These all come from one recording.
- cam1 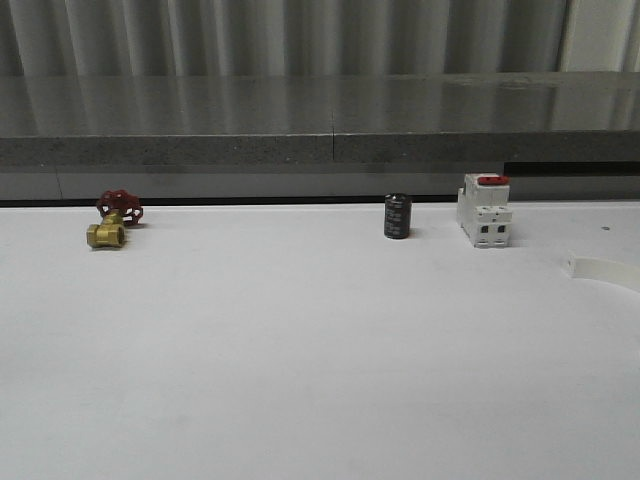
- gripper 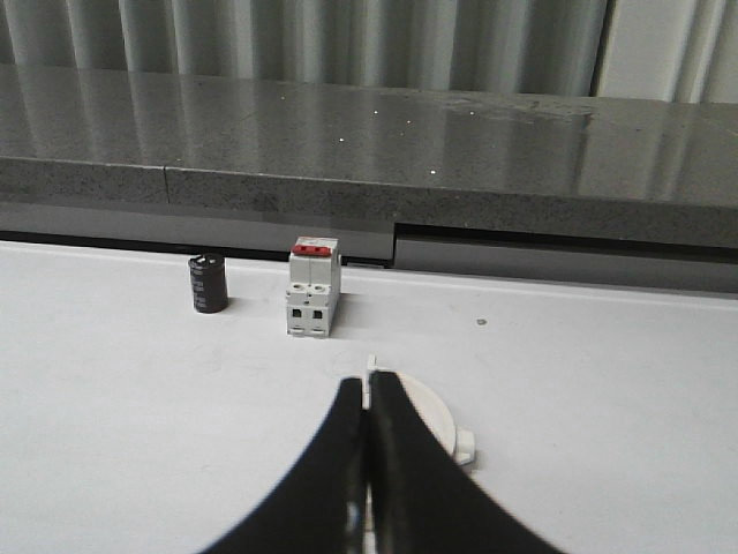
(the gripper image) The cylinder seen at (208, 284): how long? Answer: 5.5 centimetres
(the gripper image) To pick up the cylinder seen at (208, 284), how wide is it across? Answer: 2.9 centimetres
